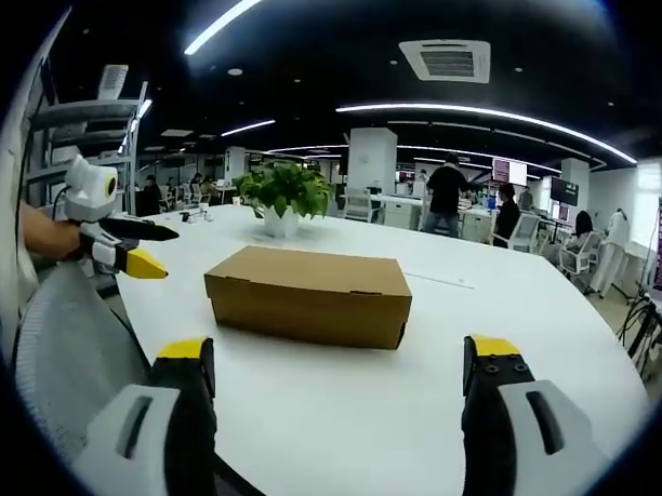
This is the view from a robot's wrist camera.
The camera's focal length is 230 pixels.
The camera sees the spot at pixel (351,112) at a depth of 4.3 metres.
From the look of it, the spot at pixel (410,168) is 5.5 metres from the camera.
Taking depth into account, the spot at pixel (351,112) and the spot at pixel (262,179) are 4.5 metres apart.
Relative to the camera, the spot at pixel (518,149) sits at a depth of 3.8 metres.
The image puts the spot at pixel (379,198) at a depth of 3.4 metres.
The camera sees the spot at pixel (371,184) at a depth of 5.5 metres.
